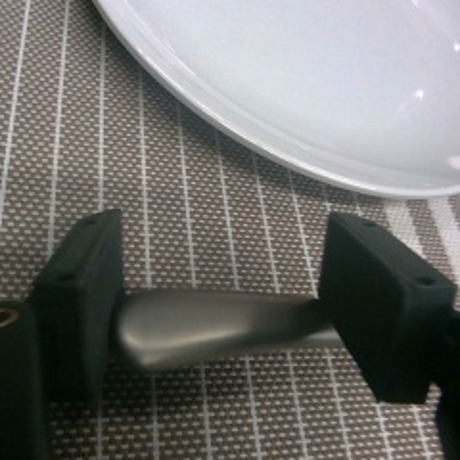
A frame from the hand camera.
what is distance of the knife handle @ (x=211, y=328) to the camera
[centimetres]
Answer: I'd estimate 9cm.
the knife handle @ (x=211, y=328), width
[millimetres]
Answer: roughly 13mm
